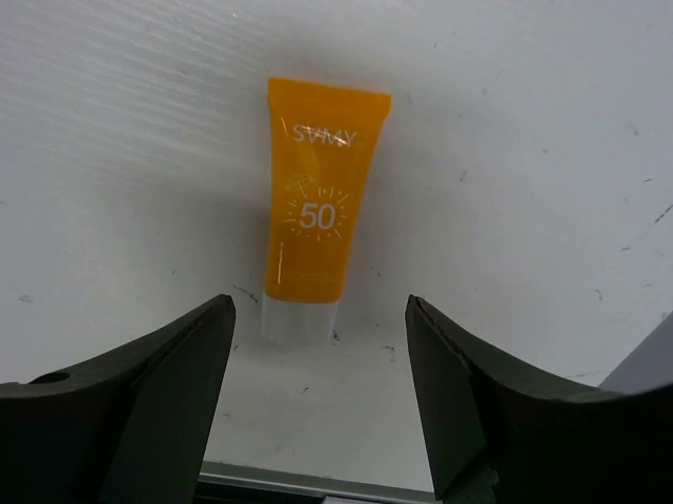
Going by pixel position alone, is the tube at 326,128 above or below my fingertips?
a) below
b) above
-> b
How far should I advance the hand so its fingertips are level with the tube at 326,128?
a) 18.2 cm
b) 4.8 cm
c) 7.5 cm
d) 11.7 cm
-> b
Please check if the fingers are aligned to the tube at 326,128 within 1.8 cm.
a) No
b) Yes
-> a
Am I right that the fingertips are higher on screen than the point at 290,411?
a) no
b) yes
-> b
